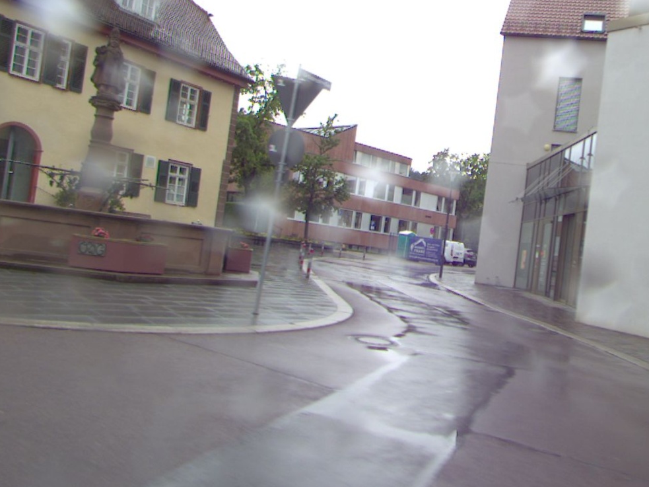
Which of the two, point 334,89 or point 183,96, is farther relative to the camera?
point 183,96

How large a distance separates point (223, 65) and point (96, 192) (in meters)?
14.7

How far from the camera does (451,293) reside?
21.1 m

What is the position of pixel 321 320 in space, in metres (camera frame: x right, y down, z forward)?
(-0.01, 1.17, 10.43)

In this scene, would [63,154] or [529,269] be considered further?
[529,269]

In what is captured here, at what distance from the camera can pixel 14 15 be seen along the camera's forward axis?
21.7 meters

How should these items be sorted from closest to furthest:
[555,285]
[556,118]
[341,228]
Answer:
[555,285], [556,118], [341,228]

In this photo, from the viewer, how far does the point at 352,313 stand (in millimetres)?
11770

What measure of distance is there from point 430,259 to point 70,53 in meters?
33.5

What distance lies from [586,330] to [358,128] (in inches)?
2131

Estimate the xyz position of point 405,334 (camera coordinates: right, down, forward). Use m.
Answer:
(1.27, 1.37, 10.11)

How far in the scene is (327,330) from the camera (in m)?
9.58

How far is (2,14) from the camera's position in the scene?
21.4 metres

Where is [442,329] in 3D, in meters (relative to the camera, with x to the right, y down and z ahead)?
(2.11, 1.46, 11.36)

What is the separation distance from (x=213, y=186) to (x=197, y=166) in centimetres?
112

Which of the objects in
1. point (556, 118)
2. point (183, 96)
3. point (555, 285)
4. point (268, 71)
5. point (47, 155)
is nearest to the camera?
point (555, 285)

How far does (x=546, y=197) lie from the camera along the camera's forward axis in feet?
77.5

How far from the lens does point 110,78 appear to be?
1464cm

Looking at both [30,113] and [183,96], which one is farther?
[183,96]

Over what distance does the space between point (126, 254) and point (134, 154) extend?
14659 mm

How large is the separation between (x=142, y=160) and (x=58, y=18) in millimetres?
5334

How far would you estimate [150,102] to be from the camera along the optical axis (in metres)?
25.4

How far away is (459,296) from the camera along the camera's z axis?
2040 centimetres
